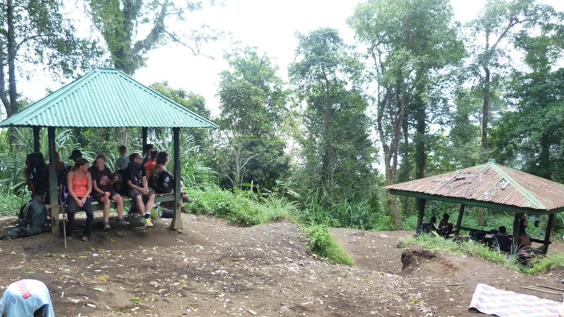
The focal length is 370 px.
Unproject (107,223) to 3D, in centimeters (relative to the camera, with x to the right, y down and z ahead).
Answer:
(-290, 107, 616)

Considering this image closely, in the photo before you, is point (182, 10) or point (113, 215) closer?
point (113, 215)

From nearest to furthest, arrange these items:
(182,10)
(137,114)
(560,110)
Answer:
(137,114) → (560,110) → (182,10)

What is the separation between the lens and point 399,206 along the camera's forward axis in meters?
20.5

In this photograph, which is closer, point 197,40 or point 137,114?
point 137,114

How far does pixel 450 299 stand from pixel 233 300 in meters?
3.14

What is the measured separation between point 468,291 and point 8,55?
12344 mm

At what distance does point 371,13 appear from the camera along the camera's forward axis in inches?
589

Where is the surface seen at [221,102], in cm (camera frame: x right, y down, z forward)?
(-242, -223, 1490)

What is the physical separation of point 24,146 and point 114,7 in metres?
4.51

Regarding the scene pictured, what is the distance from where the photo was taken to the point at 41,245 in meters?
5.39

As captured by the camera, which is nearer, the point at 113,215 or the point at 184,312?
the point at 184,312

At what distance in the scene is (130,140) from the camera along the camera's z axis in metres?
14.6

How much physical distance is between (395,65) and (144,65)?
34.0 ft

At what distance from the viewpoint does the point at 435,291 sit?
18.8 ft

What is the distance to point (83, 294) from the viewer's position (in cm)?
394

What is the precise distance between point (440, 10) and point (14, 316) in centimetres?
1632

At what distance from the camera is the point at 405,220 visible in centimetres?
1786

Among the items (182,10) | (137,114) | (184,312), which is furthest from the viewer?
(182,10)

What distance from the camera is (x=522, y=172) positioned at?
11.0m

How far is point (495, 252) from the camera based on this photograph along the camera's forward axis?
774cm

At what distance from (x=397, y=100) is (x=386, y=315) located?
1316cm

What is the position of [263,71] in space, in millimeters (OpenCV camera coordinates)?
(-883, -4173, 17859)
